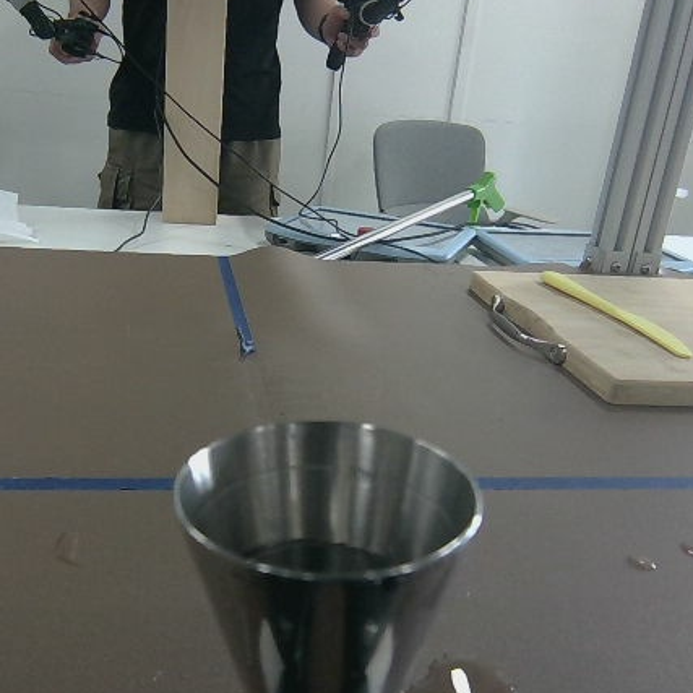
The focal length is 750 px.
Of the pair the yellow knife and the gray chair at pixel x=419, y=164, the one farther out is the gray chair.
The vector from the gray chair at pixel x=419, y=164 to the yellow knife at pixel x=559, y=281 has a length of 1726 millimeters.
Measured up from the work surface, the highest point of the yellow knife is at 24 millimeters.
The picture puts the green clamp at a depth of 1336 millimeters.
